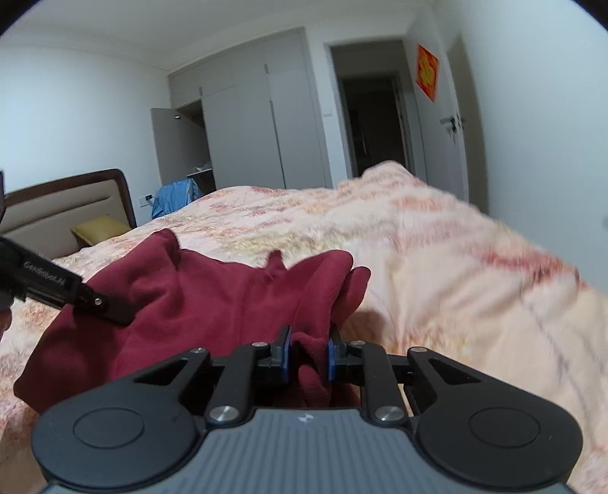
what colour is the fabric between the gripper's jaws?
dark red, like maroon
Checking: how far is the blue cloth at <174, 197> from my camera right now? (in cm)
257 cm
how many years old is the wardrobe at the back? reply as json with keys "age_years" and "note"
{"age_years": null, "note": "can't tell its age from a photo"}
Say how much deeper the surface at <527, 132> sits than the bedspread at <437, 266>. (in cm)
93 cm
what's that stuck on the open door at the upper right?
a red and gold diamond-shaped decoration
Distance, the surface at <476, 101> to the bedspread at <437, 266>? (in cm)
238 cm
